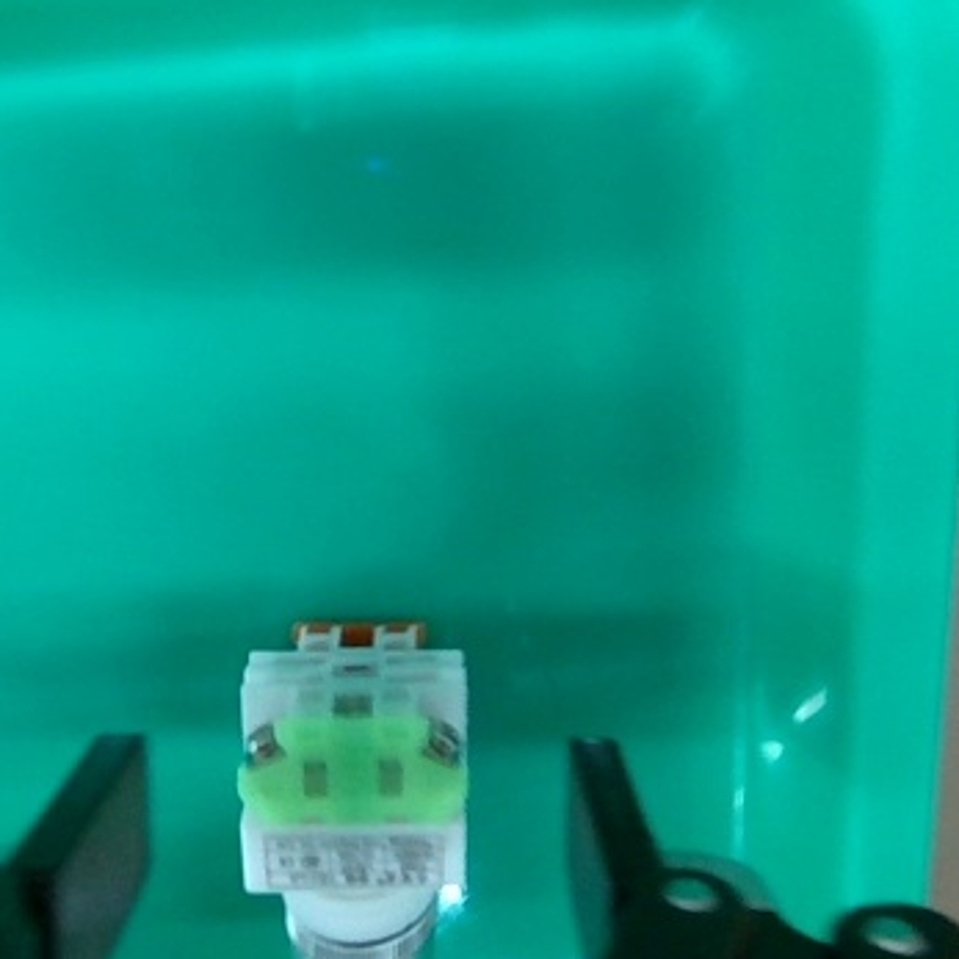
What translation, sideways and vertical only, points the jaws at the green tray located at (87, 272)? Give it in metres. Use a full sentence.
In the plane perpendicular to the gripper's axis, the tool must move to align with the green tray by 0.045 m to the left and 0.079 m up.

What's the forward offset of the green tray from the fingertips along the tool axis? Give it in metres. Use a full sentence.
The along-axis distance from the fingertips to the green tray works out to 0.017 m.

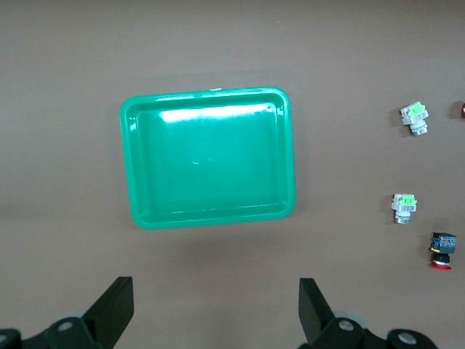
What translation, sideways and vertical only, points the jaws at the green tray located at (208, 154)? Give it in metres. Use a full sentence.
In the plane perpendicular to the gripper's axis, the tool must move to align with the green tray by 0.044 m to the left and 0.073 m up.

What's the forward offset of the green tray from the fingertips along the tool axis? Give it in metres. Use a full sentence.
The along-axis distance from the fingertips to the green tray works out to 0.430 m.

